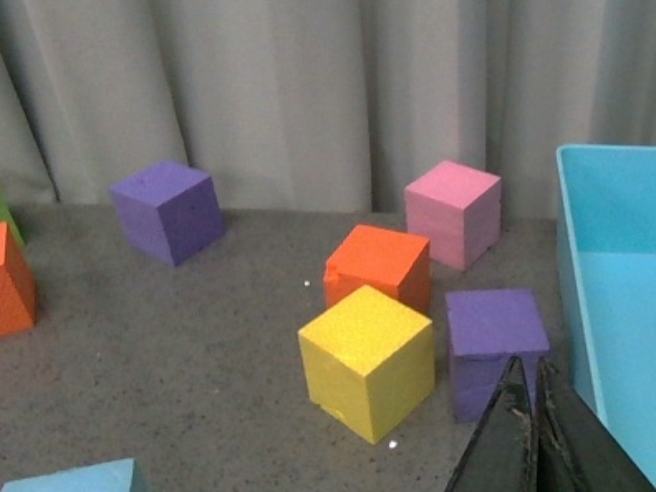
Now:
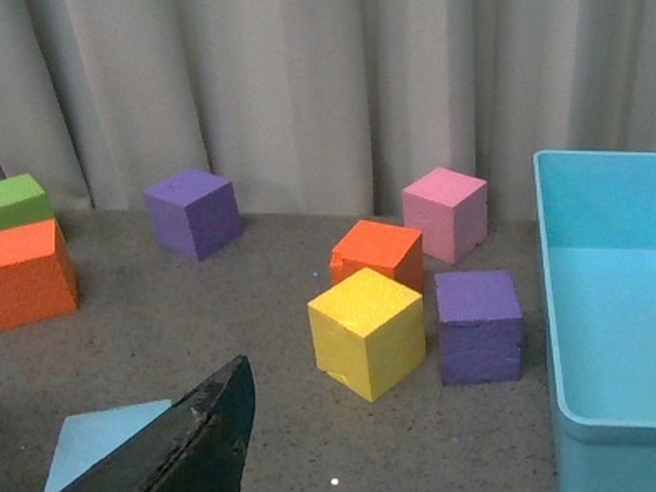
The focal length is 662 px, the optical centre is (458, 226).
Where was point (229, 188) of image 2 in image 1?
[208, 183]
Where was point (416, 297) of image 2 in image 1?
[425, 323]
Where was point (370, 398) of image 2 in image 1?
[371, 439]
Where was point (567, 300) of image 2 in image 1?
[593, 316]
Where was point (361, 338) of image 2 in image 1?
[362, 377]
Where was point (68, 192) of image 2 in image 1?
[28, 185]
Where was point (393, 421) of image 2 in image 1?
[399, 469]
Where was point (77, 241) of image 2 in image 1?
[37, 241]
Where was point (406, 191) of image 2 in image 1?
[410, 189]
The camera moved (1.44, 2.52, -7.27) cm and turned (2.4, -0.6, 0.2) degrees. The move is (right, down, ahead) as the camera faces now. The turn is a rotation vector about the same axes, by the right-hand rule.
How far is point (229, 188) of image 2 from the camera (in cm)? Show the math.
Match in image 1: (208, 183)
Lens distortion: small
With the camera's turn undone = (208, 183) rotated by (-2.4, 0.6, -0.2) degrees = (216, 212)
Shift in y = 212 − 188 = 24 px
Pixels from centre = 212 − 226 = -14 px
Depth = (focal length × move down − pixels from centre × move ahead) / shift = (662 × 2.52 − (-14) × (-7.27)) / 24 = (1668.24 − 101.78) / 24 = 1566.46 / 24 = 65.3 cm
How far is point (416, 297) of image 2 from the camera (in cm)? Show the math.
Match in image 1: (425, 323)
Lens distortion: small
With the camera's turn undone = (425, 323) rotated by (-2.4, 0.6, -0.2) degrees = (432, 352)
Shift in y = 352 − 297 = 55 px
Pixels from centre = 352 − 226 = 126 px
Depth = (focal length × move down − pixels from centre × move ahead) / shift = (662 × 2.52 − 126 × (-7.27)) / 55 = (1668.24 − (-916.02)) / 55 = 2584.26 / 55 = 47.0 cm
